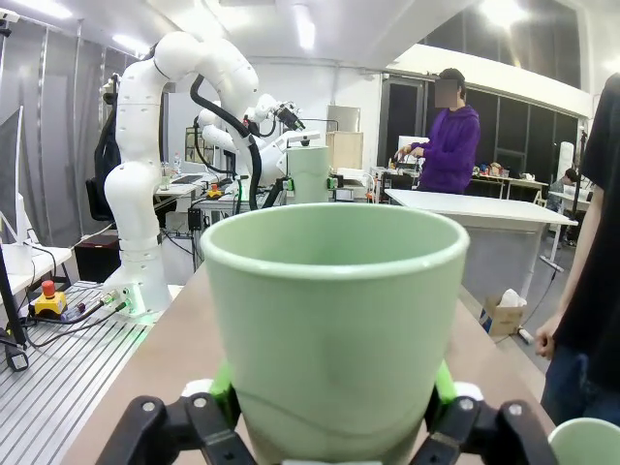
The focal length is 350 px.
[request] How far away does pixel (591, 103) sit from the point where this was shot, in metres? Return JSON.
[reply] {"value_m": 4.213}
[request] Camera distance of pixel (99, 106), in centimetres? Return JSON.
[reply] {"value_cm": 347.9}
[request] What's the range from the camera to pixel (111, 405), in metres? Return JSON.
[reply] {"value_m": 0.374}
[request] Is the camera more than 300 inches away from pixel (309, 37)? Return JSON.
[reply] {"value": false}
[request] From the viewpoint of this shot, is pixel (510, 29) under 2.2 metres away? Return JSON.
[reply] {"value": false}
